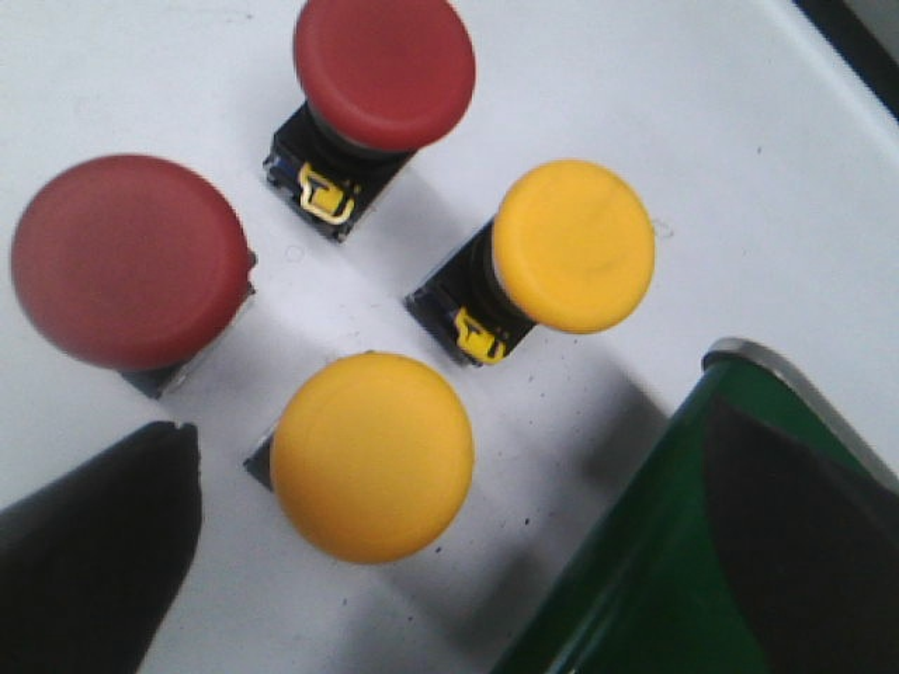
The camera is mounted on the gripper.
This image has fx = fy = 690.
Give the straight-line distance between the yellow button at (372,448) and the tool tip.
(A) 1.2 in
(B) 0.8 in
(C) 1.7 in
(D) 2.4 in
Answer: B
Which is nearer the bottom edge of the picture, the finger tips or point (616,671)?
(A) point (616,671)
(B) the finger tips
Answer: A
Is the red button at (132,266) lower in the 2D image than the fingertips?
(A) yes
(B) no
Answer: B
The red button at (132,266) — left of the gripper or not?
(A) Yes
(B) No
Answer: A
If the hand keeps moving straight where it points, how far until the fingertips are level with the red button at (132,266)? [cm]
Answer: 1.9 cm
